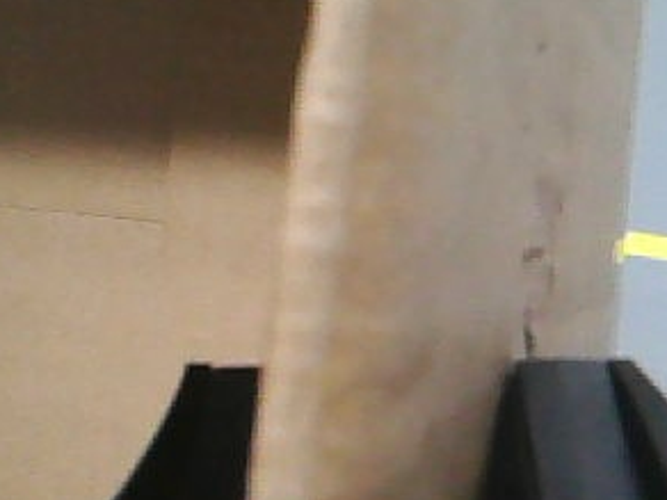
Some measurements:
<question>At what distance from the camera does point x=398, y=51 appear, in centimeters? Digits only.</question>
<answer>7.9</answer>
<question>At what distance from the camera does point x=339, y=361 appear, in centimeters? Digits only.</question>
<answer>7.7</answer>
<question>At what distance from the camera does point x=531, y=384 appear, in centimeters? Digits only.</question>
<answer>10.1</answer>
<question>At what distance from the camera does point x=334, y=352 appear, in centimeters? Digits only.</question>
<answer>7.7</answer>
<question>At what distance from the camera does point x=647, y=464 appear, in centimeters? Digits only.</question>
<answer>9.2</answer>
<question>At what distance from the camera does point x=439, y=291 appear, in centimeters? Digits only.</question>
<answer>8.8</answer>
